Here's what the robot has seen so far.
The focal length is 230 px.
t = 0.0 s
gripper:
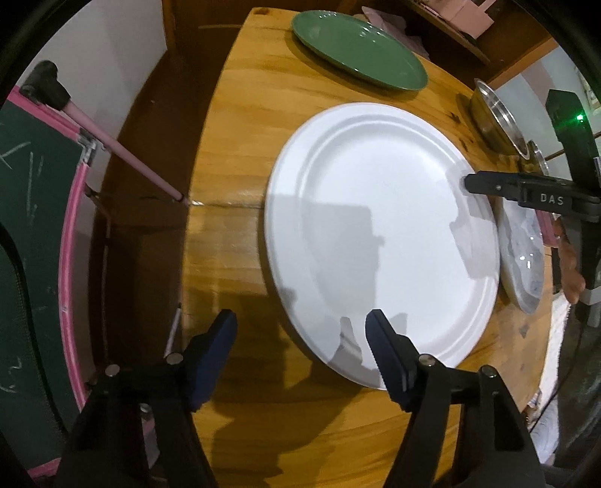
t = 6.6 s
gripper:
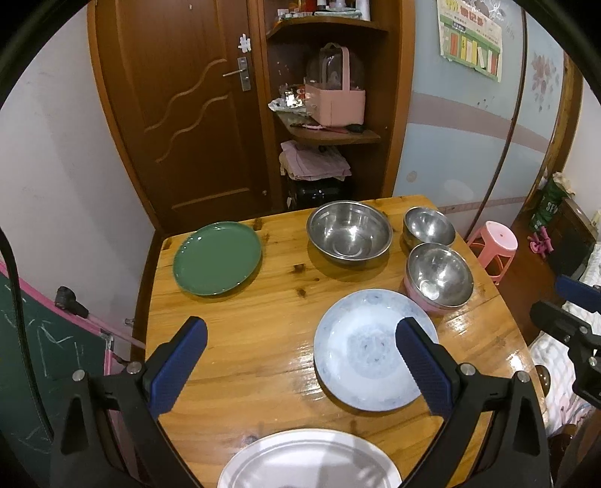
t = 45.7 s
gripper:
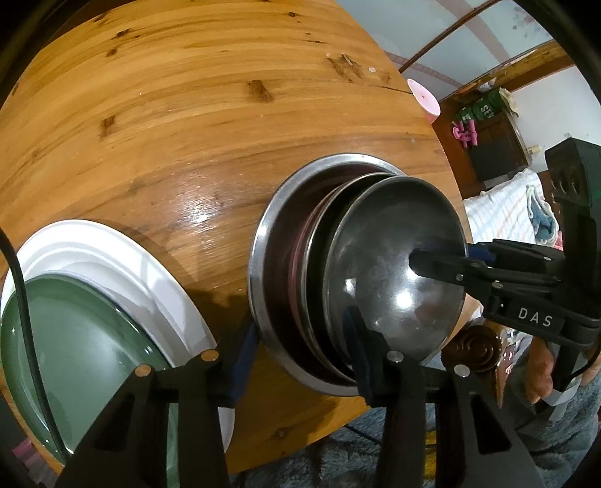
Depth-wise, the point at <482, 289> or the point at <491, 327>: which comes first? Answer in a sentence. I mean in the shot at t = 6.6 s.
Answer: For the point at <482, 289> versus the point at <491, 327>, closer to the camera is the point at <491, 327>.
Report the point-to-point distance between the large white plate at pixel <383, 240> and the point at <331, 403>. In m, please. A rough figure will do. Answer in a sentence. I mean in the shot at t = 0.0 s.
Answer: The vector from the large white plate at pixel <383, 240> to the point at <331, 403> has a length of 0.12 meters.
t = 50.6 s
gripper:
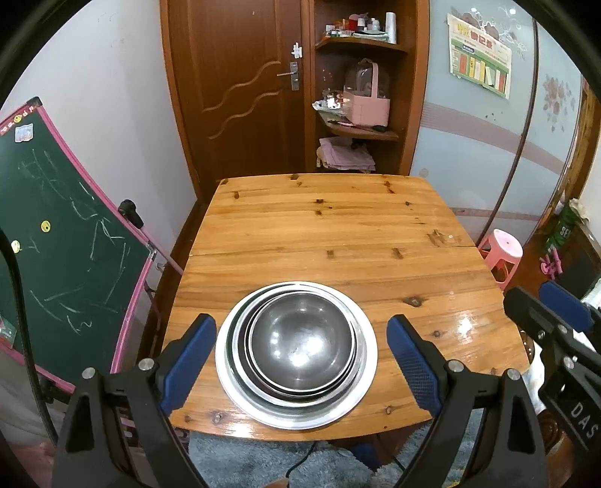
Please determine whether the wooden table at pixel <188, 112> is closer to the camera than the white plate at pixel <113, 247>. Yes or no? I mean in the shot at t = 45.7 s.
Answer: no
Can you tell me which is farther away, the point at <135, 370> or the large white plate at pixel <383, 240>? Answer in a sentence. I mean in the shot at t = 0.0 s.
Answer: In terms of distance to the camera, between the point at <135, 370> and the large white plate at pixel <383, 240> the larger belongs to the large white plate at pixel <383, 240>.
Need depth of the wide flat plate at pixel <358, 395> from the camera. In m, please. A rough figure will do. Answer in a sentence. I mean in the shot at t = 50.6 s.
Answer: The wide flat plate at pixel <358, 395> has a depth from the camera of 0.25 meters.
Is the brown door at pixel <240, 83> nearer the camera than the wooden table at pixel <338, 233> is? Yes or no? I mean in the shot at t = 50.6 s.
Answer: no
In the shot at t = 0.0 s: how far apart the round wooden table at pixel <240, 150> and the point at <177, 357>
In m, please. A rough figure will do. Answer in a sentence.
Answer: Between the round wooden table at pixel <240, 150> and the point at <177, 357>, the distance is 0.13 meters.
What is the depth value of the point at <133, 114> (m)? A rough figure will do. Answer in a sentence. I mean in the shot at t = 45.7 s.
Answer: The distance from the camera to the point at <133, 114> comes out to 0.13 meters.
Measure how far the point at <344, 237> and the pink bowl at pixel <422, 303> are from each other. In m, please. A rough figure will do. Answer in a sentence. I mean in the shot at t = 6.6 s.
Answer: The straight-line distance between the point at <344, 237> and the pink bowl at pixel <422, 303> is 0.20 meters.
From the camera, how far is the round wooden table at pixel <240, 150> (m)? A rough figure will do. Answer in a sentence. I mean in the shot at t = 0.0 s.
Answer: Seen from the camera, the round wooden table at pixel <240, 150> lies at a depth of 0.14 meters.
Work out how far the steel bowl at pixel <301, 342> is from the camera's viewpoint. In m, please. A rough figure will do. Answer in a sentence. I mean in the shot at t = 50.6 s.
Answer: The distance between the lens and the steel bowl at pixel <301, 342> is 0.24 meters.
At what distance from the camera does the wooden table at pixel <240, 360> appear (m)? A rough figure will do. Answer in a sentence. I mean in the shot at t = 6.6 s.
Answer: The camera sees the wooden table at pixel <240, 360> at a depth of 0.30 meters.
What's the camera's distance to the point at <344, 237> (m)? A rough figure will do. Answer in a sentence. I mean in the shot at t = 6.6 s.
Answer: Looking through the camera, the point at <344, 237> is about 0.43 meters away.
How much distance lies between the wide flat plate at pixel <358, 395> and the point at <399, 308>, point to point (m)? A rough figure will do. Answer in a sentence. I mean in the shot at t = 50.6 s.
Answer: From the wide flat plate at pixel <358, 395> to the point at <399, 308> it is 0.17 meters.
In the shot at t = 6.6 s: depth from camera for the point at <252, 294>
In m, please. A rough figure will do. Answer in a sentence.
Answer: The depth at the point at <252, 294> is 0.37 meters.
